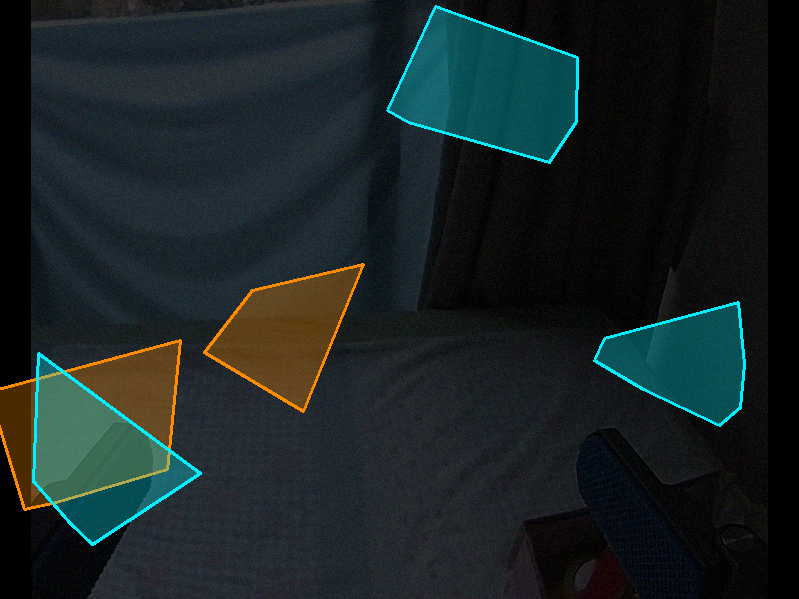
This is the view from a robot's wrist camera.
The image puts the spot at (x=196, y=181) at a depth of 104.8 centimeters.
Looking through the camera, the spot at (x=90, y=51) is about 84.7 centimeters away.
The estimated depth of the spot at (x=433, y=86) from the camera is 103.7 centimeters.
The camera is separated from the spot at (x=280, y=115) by 101.1 centimeters.
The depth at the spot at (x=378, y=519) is 64.4 centimeters.
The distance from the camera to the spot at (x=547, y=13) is 77.5 centimeters.
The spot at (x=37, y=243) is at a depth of 103.7 centimeters.
